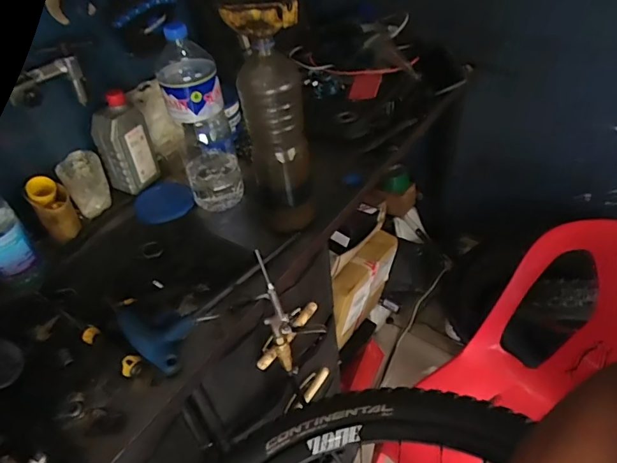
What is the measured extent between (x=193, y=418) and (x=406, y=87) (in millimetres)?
781

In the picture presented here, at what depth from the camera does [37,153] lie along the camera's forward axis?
725mm

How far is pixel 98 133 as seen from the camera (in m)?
0.778

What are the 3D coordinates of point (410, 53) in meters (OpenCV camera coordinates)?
(0.242, -0.419, 1.093)

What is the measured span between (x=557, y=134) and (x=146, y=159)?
2.941 ft

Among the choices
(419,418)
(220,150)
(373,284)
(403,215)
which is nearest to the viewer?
(419,418)

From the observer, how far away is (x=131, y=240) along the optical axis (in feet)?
2.500

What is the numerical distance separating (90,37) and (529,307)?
1.056m

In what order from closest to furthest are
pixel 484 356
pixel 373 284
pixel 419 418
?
1. pixel 419 418
2. pixel 484 356
3. pixel 373 284

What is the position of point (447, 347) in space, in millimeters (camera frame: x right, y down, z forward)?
(459, 383, 1524)

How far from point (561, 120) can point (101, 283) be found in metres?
0.986

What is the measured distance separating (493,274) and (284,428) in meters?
0.728

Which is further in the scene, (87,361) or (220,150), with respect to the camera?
(220,150)

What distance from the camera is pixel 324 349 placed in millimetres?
1020

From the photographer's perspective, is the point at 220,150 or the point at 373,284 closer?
the point at 220,150

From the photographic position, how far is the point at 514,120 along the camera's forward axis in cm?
106.7

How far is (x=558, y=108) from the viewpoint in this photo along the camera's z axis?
1007 millimetres

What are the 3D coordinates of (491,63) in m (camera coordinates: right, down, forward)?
(0.424, -0.390, 1.074)

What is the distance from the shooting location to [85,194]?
779 millimetres

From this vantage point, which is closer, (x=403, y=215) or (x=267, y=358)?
(x=267, y=358)

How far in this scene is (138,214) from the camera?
32.49 inches

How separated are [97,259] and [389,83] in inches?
27.55

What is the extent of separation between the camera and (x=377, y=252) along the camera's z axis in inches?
49.15
